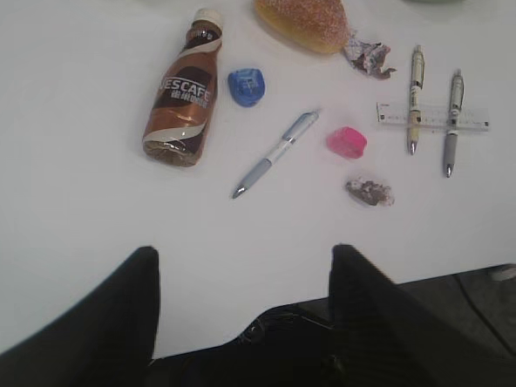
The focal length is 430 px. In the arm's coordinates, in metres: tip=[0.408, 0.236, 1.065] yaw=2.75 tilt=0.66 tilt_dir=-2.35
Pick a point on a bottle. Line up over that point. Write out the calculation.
Bottle: at (182, 101)
Where the gripper would land: (151, 268)
Gap right in the image ≈ 0.015 m
Gap up in the image ≈ 0.149 m
Image right, in the arm's axes = (cos(yaw), sin(yaw)) = (cos(2.75), sin(2.75)) = (-0.924, 0.382)
Image up, in the arm's axes = (-sin(yaw), cos(yaw)) = (-0.382, -0.924)
Move = gap right * image right + gap up * image up = 0.015 * (-0.924, 0.382) + 0.149 * (-0.382, -0.924) = (-0.071, -0.132) m
New position = tip + move = (0.408, 0.236) + (-0.071, -0.132) = (0.337, 0.104) m
Length of the move = sqrt((-0.071)^2 + (-0.132)^2) = 0.150 m
Lined up already (within 0.02 m)? 0.150 >= 0.02, so no
